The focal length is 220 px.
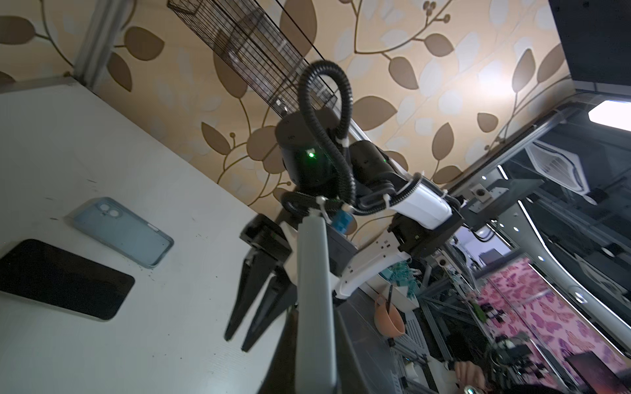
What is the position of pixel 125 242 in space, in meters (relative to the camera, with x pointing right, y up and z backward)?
(-0.348, -0.077, -0.401)

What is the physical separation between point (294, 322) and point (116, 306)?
413 mm

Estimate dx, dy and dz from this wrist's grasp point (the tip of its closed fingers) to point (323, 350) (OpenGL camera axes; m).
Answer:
(0.003, 0.012, 0.035)

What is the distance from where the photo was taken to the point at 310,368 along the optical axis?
5.7cm

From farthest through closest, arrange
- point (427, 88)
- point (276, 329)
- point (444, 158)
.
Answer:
point (444, 158) > point (427, 88) > point (276, 329)

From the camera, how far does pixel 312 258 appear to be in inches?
2.97

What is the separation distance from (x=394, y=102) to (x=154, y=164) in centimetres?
67.2

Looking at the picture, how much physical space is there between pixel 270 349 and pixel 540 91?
98.4 cm

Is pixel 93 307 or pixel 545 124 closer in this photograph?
pixel 93 307

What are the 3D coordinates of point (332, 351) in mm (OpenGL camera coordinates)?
(5, -40, -60)

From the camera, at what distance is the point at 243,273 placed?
236 mm

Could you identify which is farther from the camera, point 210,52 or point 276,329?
point 210,52

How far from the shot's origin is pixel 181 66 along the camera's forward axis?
0.59 metres

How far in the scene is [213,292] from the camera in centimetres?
47.1

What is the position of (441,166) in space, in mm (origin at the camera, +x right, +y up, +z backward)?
(432, 97, -750)

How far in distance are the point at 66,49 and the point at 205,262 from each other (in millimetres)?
559

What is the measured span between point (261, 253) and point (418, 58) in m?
0.64

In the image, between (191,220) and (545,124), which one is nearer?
(191,220)

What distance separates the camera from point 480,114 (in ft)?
2.20

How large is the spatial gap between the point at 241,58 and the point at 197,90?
8.02 inches

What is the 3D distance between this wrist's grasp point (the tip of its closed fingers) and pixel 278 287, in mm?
146

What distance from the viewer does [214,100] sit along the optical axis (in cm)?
63.8

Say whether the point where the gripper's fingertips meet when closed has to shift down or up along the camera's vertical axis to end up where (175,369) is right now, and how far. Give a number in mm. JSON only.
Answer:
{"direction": "down", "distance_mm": 205}

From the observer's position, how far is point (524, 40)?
0.58m

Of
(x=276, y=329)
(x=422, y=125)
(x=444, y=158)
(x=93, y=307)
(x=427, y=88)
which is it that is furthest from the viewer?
(x=444, y=158)

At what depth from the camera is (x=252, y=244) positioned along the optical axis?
8.49 inches

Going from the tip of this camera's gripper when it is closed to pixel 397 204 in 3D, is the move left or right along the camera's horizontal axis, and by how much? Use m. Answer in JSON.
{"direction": "right", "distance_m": 0.128}
